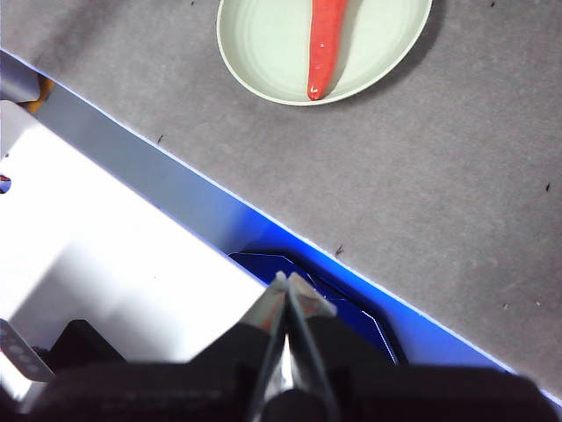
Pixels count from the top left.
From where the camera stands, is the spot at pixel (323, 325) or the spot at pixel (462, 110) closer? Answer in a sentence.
Comparing the spot at pixel (323, 325) and the spot at pixel (462, 110), the smaller distance from the camera belongs to the spot at pixel (323, 325).
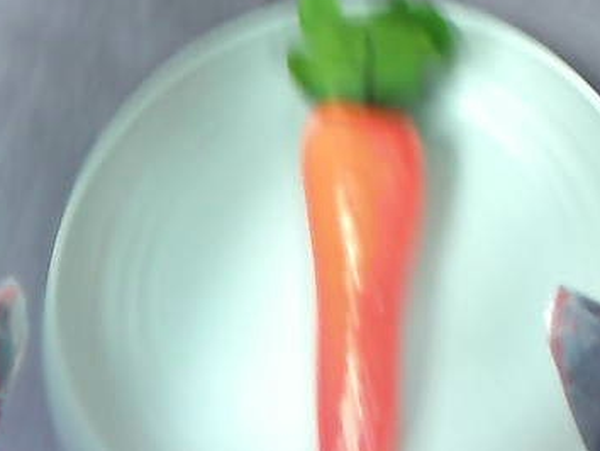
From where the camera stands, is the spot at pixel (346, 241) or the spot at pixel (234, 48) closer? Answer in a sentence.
Comparing the spot at pixel (346, 241) and the spot at pixel (234, 48), the smaller distance from the camera belongs to the spot at pixel (346, 241).
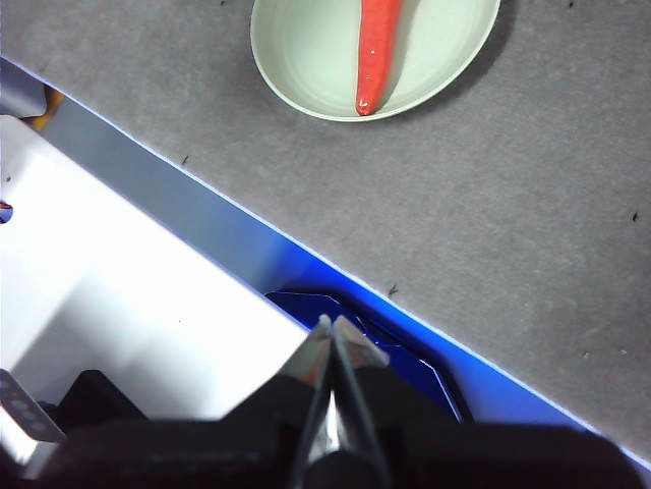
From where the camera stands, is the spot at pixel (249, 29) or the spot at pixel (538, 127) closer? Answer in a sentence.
Comparing the spot at pixel (249, 29) and the spot at pixel (538, 127), the smaller distance from the camera belongs to the spot at pixel (538, 127).
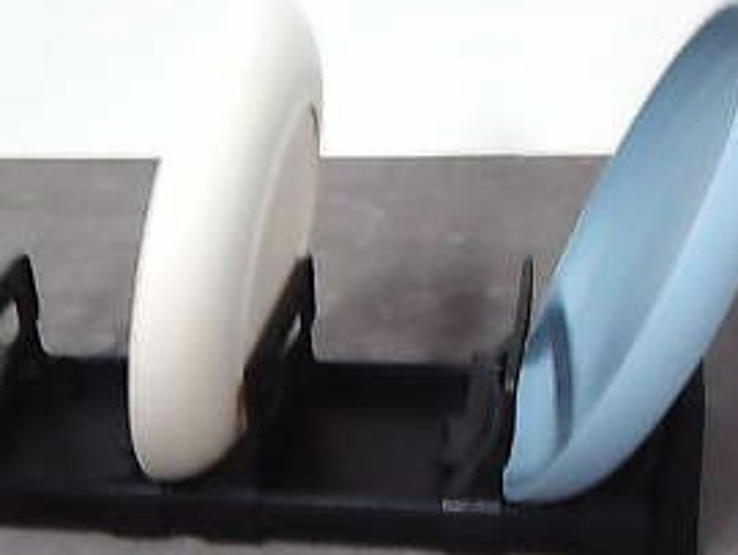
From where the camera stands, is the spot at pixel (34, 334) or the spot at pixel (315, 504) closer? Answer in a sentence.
Comparing the spot at pixel (34, 334) and the spot at pixel (315, 504), the smaller distance from the camera belongs to the spot at pixel (315, 504).
